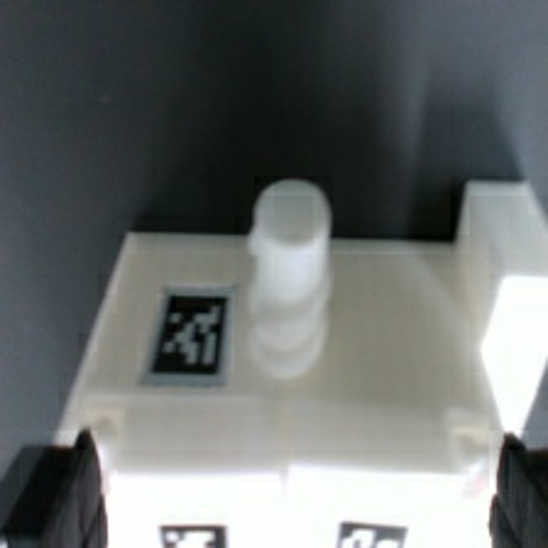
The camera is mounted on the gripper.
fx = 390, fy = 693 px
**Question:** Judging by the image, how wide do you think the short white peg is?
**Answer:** approx. 0.8in

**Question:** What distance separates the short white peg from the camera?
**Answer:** approx. 3.9in

